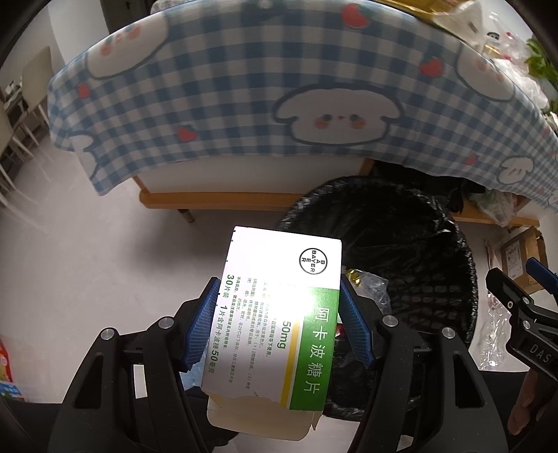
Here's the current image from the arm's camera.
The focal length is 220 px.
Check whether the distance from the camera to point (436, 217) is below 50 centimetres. Yes.
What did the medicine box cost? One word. Unknown
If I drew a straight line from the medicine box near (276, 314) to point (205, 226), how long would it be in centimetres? 46.1 centimetres.
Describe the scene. A black gripper holds a white and green medicine box above a bin lined with a black plastic bag. Behind it is a table covered with a checked cloth decorated with cartoon faces and hearts. The floor is pale, and there are chairs off to the left.
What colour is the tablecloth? The tablecloth is blue and white checked.
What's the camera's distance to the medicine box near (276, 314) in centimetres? 9.5 centimetres.
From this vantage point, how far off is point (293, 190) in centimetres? 34.5 centimetres.
